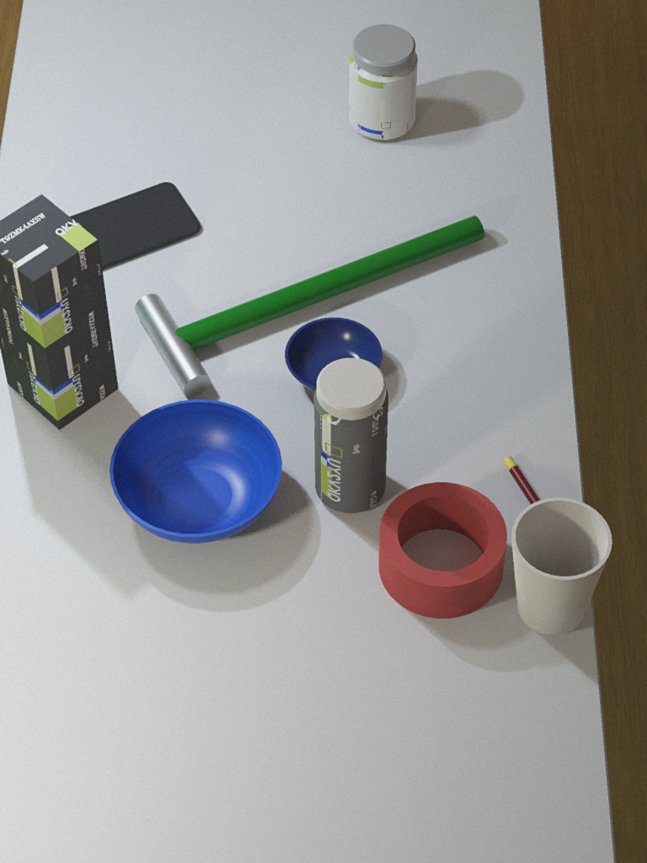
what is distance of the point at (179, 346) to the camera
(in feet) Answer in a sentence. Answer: The range from the camera to the point at (179, 346) is 6.0 feet.
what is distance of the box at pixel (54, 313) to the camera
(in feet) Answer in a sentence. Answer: The range from the camera to the box at pixel (54, 313) is 5.5 feet.
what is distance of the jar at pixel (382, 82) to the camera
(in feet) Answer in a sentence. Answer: The range from the camera to the jar at pixel (382, 82) is 6.4 feet.
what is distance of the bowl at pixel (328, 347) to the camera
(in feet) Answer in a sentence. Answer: The range from the camera to the bowl at pixel (328, 347) is 6.0 feet.
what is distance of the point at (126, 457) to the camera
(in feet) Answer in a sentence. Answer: The range from the camera to the point at (126, 457) is 5.7 feet.
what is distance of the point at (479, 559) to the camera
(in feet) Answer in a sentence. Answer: The range from the camera to the point at (479, 559) is 5.4 feet.
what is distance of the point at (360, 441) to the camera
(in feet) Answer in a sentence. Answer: The camera depth at the point at (360, 441) is 5.4 feet.
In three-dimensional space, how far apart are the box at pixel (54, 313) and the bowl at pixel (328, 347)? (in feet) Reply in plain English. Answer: Straight-line distance, the box at pixel (54, 313) to the bowl at pixel (328, 347): 0.9 feet.
